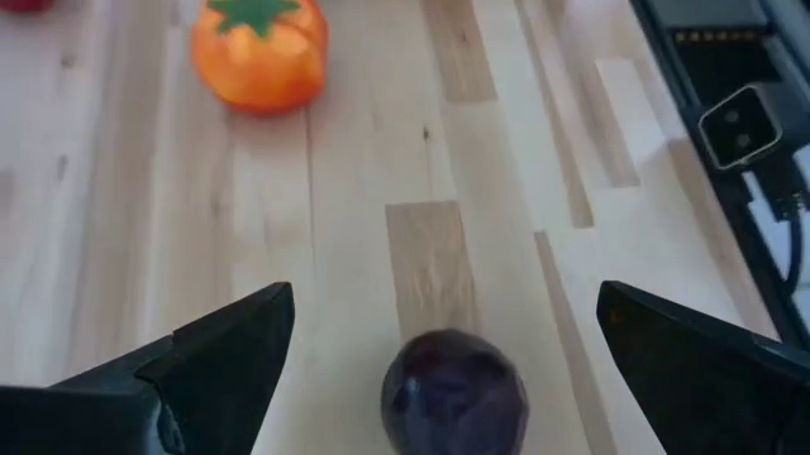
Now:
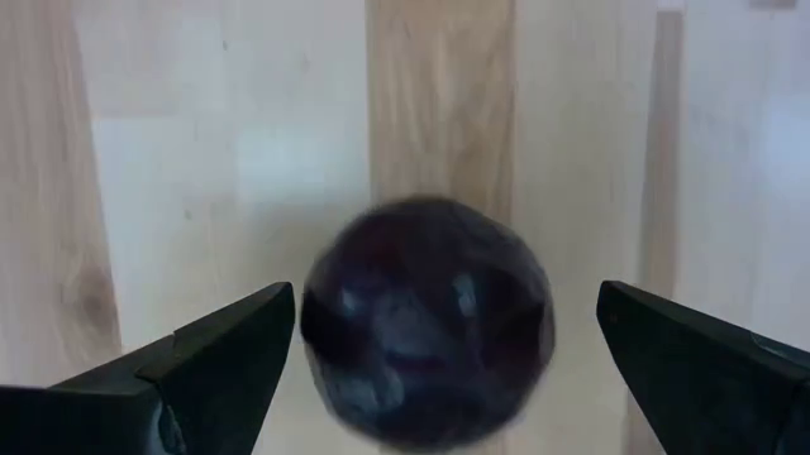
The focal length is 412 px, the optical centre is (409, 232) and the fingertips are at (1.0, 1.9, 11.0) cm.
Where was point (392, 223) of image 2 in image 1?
[427, 336]
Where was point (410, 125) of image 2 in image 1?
[419, 299]
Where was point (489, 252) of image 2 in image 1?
[486, 348]
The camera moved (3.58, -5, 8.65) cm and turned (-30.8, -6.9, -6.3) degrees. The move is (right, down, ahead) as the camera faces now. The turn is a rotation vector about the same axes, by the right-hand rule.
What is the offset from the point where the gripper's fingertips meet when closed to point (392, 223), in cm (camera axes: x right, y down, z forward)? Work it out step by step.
Match in image 1: (427, 336)
Lens distortion: small
With the camera's turn undone = (427, 336) rotated by (30.8, 6.9, 6.3) degrees = (480, 113)
Shift in y = 113 − 223 = -110 px
Pixels from centre = 113 − 232 = -119 px
Depth = (focal length × move down − pixels from centre × move ahead) ÷ shift = (412 × (-5) − (-119) × 8.65) ÷ (-110) = (-2060 − (-1029.35)) ÷ (-110) = -1030.65 ÷ (-110) = 9.4 cm
Right of the camera = (x − centre x) × depth ÷ focal length = (392 − 409) × 9.4 ÷ 412 = -0.4 cm
Down from the camera = (y − centre y) × depth ÷ focal length = (223 − 232) × 9.4 ÷ 412 = -0.2 cm
Offset = (right, down, depth) − fingertips = (-0.4, -0.2, 9.4) − (1.0, 1.9, 11.0) = (-1.4, -2.1, -1.6) cm
Would closing now pinch that exact spot? no
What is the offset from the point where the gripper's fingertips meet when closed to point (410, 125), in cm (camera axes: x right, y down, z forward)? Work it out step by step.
Match in image 1: (419, 299)
Lens distortion: small
With the camera's turn undone = (419, 299) rotated by (30.8, 6.9, 6.3) degrees = (477, 73)
Shift in x = 477 − 410 = 67 px
Pixels from centre = 477 − 409 = 68 px
Depth = (focal length × move right − pixels from centre × move ahead) ÷ shift = (412 × 3.58 − 68 × 8.65) ÷ 67 = (1474.96 − 588.2) ÷ 67 = 886.76 ÷ 67 = 13.2 cm
Right of the camera = (x − centre x) × depth ÷ focal length = (410 − 409) × 13.2 ÷ 412 = 0.0 cm
Down from the camera = (y − centre y) × depth ÷ focal length = (125 − 232) × 13.2 ÷ 412 = -3.4 cm
Offset = (right, down, depth) − fingertips = (0.0, -3.4, 13.2) − (1.0, 1.9, 11.0) = (-1.0, -5.3, 2.2) cm
Would closing now pinch that exact spot? no
